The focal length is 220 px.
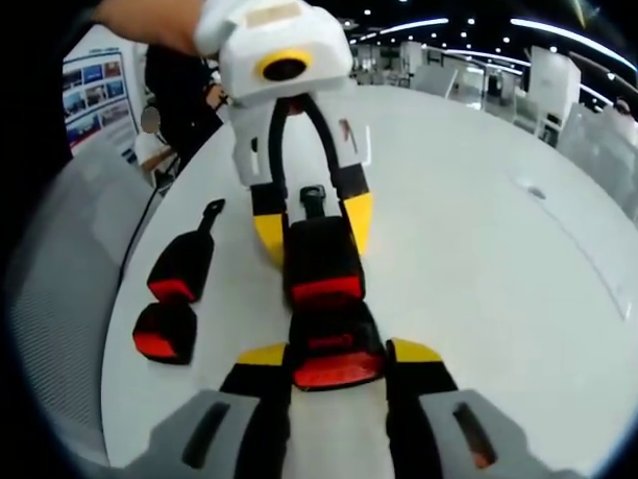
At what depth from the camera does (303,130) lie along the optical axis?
0.464 metres

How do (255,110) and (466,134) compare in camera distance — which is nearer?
(255,110)

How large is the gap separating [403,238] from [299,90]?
14.4cm

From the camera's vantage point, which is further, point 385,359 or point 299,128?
point 299,128

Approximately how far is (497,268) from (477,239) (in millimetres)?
37

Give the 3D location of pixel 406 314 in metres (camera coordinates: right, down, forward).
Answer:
(0.058, 0.050, 0.133)

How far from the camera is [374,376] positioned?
9.3cm

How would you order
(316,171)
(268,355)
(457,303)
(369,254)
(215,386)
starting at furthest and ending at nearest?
(316,171)
(369,254)
(457,303)
(215,386)
(268,355)

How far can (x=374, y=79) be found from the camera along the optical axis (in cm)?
438.9

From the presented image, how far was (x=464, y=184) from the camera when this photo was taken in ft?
0.783

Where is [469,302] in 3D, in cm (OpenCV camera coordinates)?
(10.9, 4.5, 12.8)

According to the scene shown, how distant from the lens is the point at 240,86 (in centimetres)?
9.0

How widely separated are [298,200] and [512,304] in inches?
9.26

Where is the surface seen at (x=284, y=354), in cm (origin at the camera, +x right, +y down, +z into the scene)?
(-1.7, 5.3, 9.2)

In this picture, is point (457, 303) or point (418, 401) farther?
point (457, 303)

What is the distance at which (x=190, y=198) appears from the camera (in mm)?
304

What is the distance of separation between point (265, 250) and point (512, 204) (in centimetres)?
30.2

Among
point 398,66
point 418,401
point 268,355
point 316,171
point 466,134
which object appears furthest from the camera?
point 398,66

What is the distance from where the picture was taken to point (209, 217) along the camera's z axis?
244 millimetres

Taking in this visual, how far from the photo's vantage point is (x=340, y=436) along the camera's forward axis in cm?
8.3

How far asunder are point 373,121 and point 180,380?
581mm

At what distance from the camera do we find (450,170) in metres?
0.267

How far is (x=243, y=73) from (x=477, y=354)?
21.2 cm
